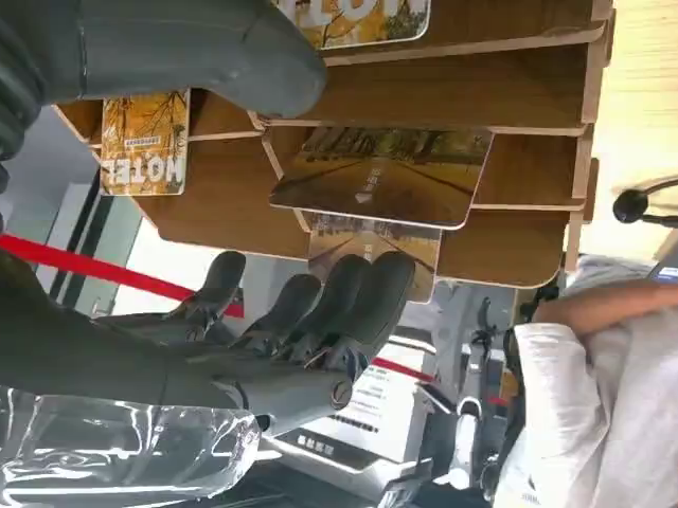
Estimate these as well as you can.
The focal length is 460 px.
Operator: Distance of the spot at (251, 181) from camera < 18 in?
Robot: Yes
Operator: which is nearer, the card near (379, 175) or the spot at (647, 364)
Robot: The card near (379, 175)
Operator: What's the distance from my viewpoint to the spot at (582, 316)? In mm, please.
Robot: 789 mm
